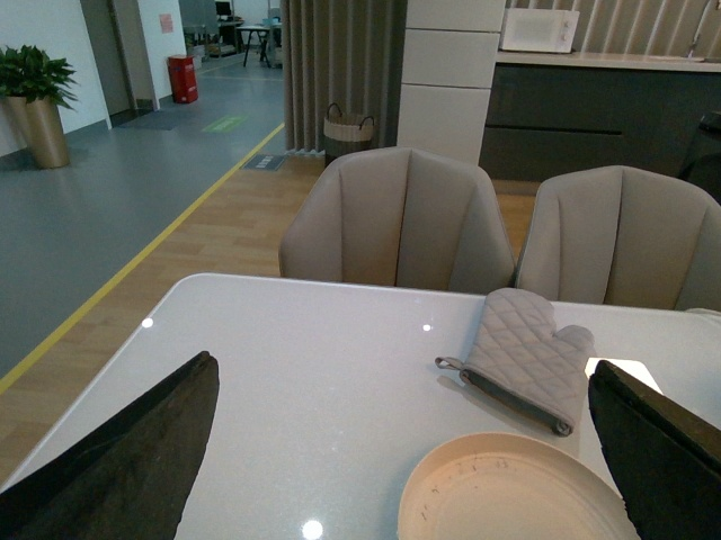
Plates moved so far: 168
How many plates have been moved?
168 plates
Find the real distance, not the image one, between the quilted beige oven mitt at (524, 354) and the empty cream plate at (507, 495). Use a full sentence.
The distance from the quilted beige oven mitt at (524, 354) to the empty cream plate at (507, 495) is 8 inches.
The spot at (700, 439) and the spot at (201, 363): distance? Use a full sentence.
The spot at (201, 363) lies at a distance from the spot at (700, 439) of about 4 inches.
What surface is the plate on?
A glossy white table
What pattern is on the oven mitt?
Quilted diamond stitching
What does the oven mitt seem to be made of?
It seems to be made of padded fabric.
